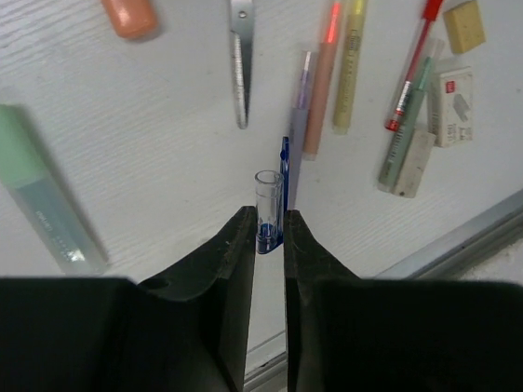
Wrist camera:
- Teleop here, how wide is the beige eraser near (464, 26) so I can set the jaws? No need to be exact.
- about 26 millimetres
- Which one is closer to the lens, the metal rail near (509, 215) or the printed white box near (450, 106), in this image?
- the printed white box
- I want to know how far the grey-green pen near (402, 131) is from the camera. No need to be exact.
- about 273 millimetres
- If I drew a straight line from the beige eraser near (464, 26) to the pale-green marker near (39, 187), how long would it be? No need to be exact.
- about 301 millimetres
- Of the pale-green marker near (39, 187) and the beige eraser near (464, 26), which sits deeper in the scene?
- the beige eraser
